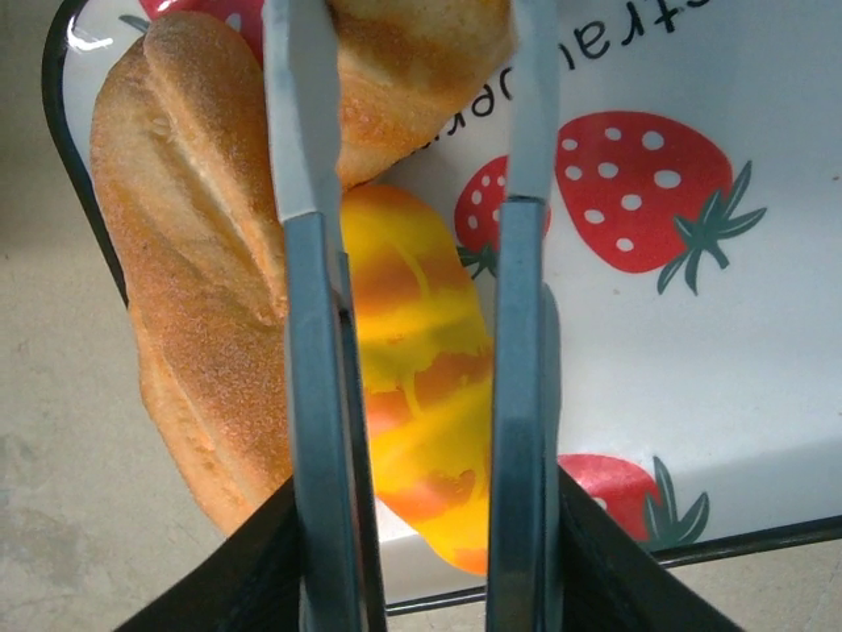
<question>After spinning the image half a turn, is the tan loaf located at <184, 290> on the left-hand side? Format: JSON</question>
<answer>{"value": "no"}</answer>
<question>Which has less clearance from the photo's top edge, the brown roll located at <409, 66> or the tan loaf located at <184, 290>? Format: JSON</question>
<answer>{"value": "the brown roll"}</answer>
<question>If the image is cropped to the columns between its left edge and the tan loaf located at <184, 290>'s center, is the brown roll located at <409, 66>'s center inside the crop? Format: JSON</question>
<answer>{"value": "no"}</answer>
